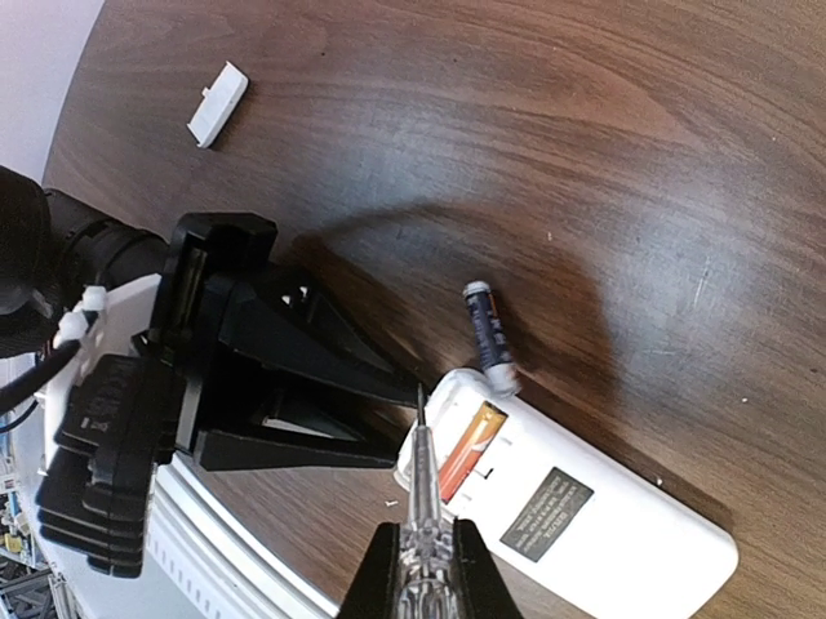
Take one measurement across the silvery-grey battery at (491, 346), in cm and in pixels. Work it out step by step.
Real size ~ 4.1 cm
Opposite edges: (472, 283), (507, 395)
Apparent size = sqrt((507 - 472)**2 + (395 - 283)**2) = 117 px
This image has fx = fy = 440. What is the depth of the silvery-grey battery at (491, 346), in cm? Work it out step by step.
Distance from the camera = focal length * real size / apparent size = 440 * 4.1 / 117 = 15.4 cm
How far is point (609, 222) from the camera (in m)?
0.142
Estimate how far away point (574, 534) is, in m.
0.131
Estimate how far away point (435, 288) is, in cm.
17.1
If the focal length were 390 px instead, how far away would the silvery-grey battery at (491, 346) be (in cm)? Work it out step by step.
Distance from the camera = focal length * real size / apparent size = 390 * 4.1 / 117 = 13.7 cm
